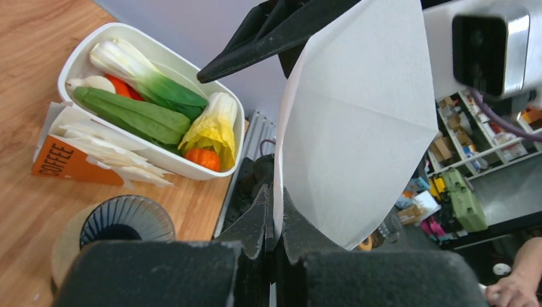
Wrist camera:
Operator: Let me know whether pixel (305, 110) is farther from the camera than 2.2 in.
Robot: Yes.
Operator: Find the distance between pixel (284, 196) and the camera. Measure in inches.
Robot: About 4.8 in.
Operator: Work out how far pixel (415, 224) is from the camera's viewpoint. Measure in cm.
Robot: It's about 372.7 cm away.
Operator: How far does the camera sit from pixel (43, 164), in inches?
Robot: That's 15.4 in.
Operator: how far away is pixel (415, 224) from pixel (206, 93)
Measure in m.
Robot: They're about 3.812 m apart.
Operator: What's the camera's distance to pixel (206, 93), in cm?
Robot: It's about 72.0 cm away.
